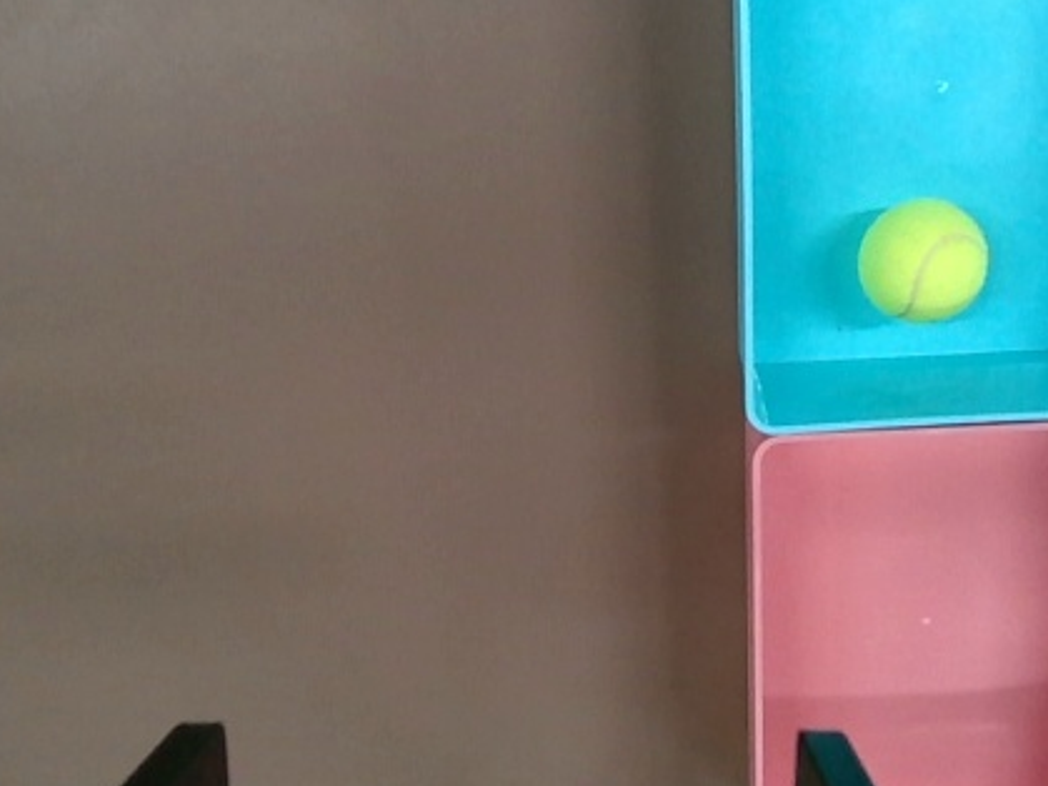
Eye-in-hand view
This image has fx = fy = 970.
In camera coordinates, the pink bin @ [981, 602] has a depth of 60.9 cm.
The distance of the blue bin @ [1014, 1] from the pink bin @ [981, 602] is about 35.4 cm.
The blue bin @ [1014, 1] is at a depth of 51.5 cm.
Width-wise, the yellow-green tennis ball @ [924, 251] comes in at 6.4 cm.
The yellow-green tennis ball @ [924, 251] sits 49.8 cm from the camera.
